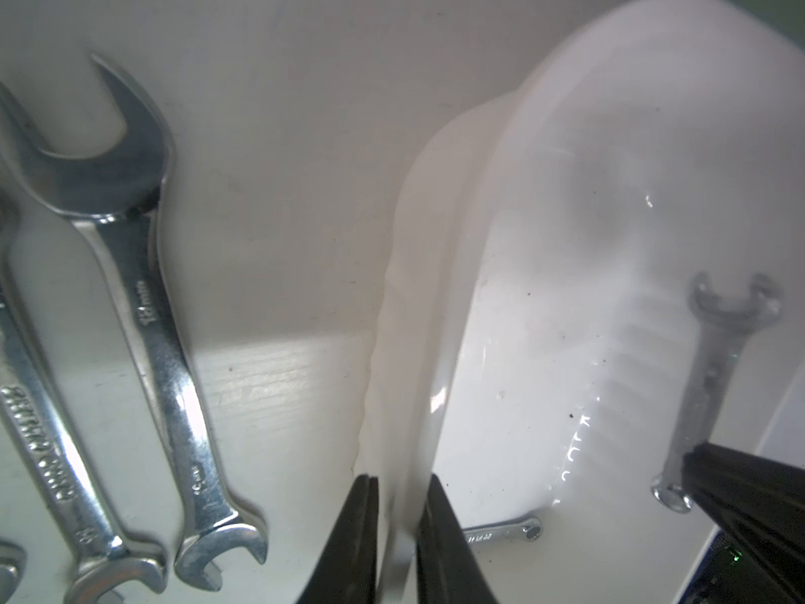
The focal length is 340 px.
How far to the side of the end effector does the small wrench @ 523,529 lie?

Should be 7.3 centimeters right.

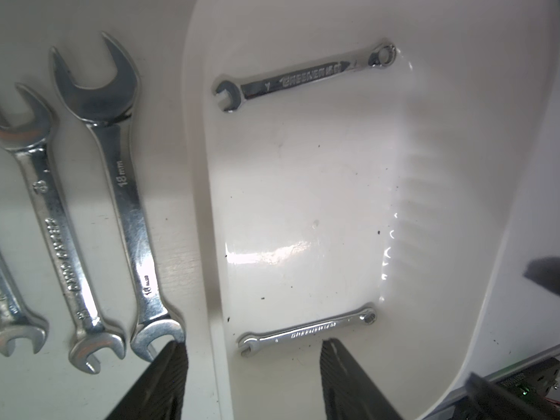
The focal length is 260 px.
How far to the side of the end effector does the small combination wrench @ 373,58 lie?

Should be 7.0 centimeters right.

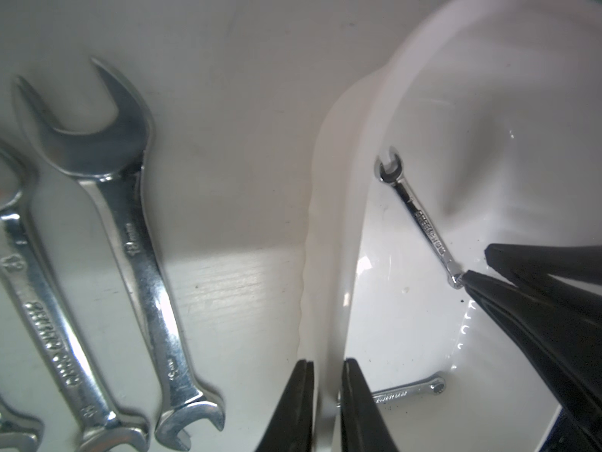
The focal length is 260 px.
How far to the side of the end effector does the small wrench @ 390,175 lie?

Should be 3.1 centimeters right.

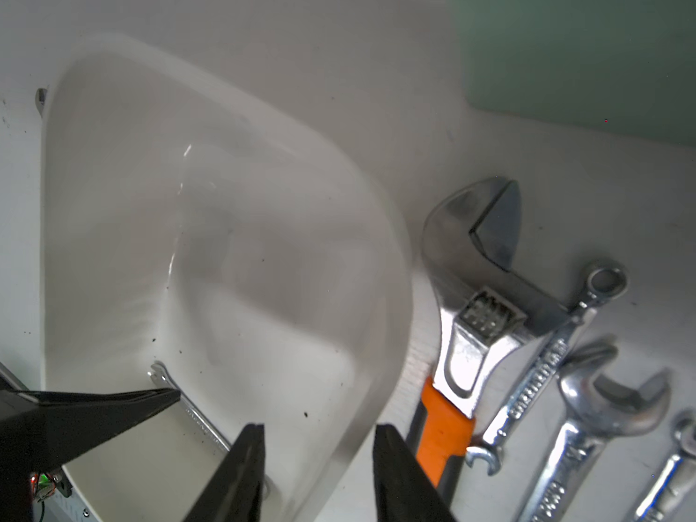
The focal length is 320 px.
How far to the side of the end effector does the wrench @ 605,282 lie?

Should be 10.0 centimeters right.

